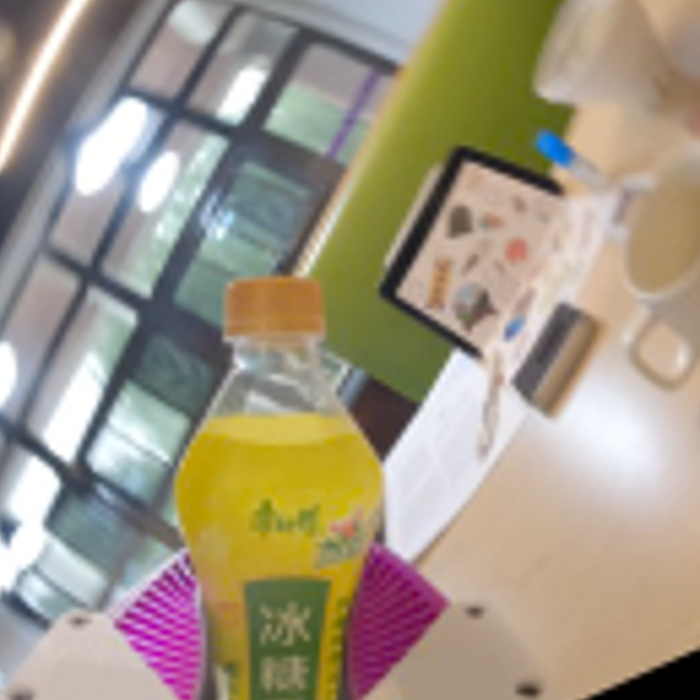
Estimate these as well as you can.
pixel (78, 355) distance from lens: 261.2 cm
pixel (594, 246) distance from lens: 39.7 cm
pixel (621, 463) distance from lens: 24.1 cm
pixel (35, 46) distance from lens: 179.4 cm
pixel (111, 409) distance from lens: 265.7 cm
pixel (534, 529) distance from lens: 28.9 cm
